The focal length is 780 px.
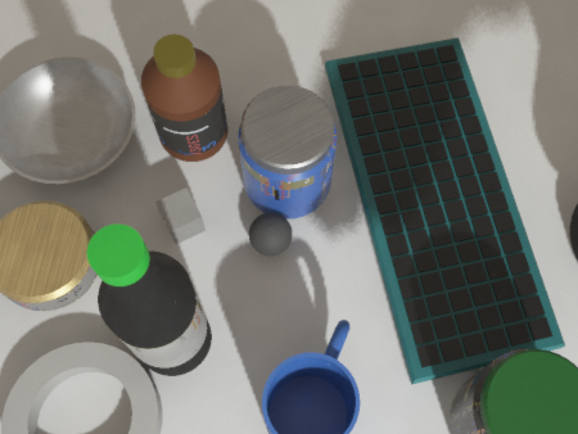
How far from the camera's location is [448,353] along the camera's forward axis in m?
0.614

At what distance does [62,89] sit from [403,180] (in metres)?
0.315

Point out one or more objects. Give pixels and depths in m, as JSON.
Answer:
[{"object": "ball", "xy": [270, 234], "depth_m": 0.630}, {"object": "can", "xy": [40, 256], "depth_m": 0.624}]

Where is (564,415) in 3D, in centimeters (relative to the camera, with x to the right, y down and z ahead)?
(18.4, 13.2, 50.8)

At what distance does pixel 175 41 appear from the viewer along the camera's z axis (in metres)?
0.582

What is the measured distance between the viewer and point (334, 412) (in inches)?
24.07

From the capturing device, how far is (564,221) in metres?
0.672

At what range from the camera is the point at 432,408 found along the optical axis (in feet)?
2.021

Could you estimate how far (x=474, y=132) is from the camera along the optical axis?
0.684m

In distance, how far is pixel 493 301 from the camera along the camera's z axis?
62.9cm

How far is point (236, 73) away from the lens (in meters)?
0.722

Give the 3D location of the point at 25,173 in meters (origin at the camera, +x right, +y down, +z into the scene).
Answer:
(-0.216, -0.036, 0.653)

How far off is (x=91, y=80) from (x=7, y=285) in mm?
199
